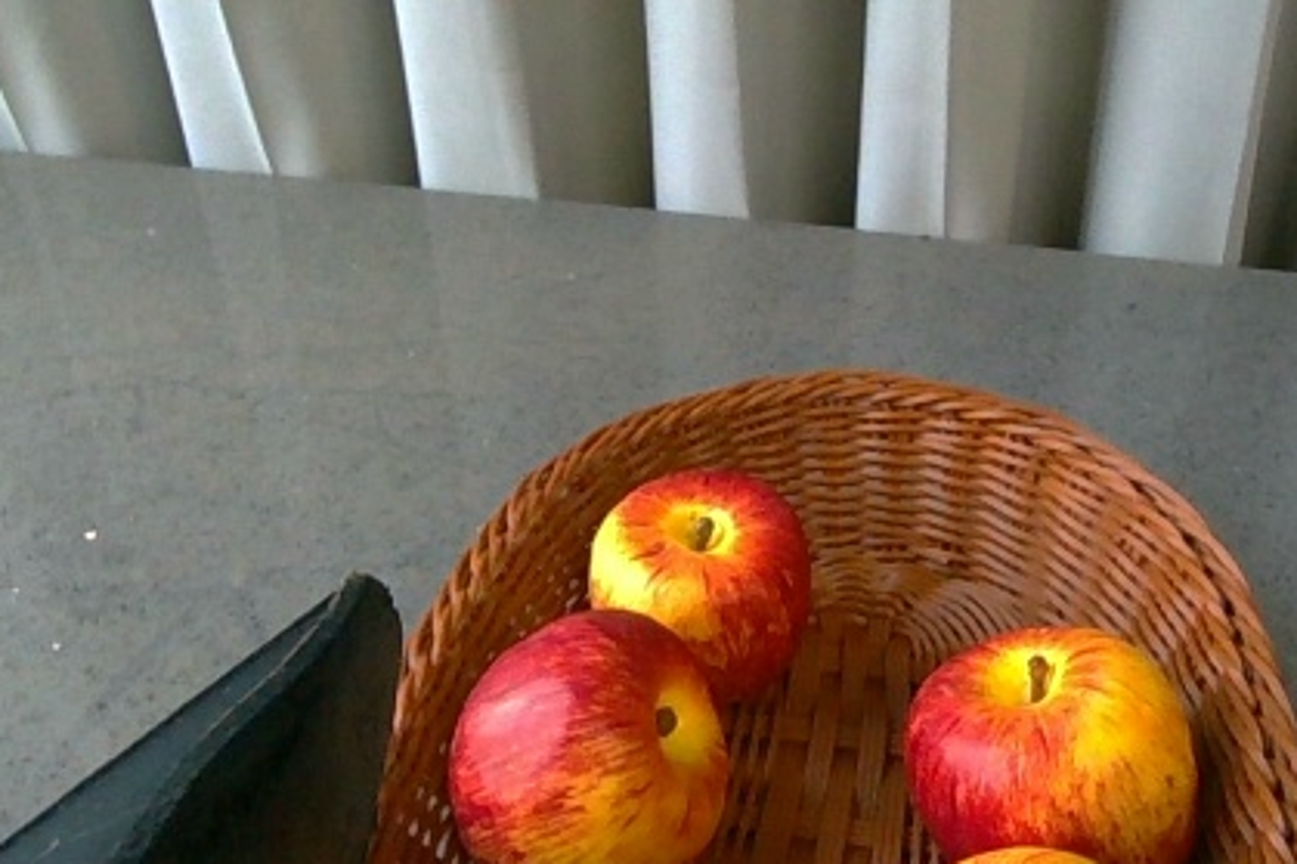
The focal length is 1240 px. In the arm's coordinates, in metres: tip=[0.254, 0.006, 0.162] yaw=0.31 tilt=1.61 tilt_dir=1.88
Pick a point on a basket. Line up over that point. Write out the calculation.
Basket: at (967, 515)
Where the gripper would land: below the picture
Error right in the picture ≈ 0.067 m
Error up in the picture ≈ 0.286 m
Picture right, in the arm's axes = (cos(yaw), sin(yaw)) = (cos(0.31), sin(0.31)) = (0.952, 0.305)
Picture up, in the arm's axes = (-sin(yaw), cos(yaw)) = (-0.305, 0.952)
Move = error right × picture right + error up × picture up = 0.067 × (0.952, 0.305) + 0.286 × (-0.305, 0.952) = (-0.023, 0.293) m
Goal = tip + move = (0.254, 0.006) + (-0.023, 0.293) = (0.231, 0.299) m
Length of the move = √((-0.023)² + 0.293²) = 0.294 m
Lined up before the move (within 0.02 m)? 0.294 ≥ 0.02, so no
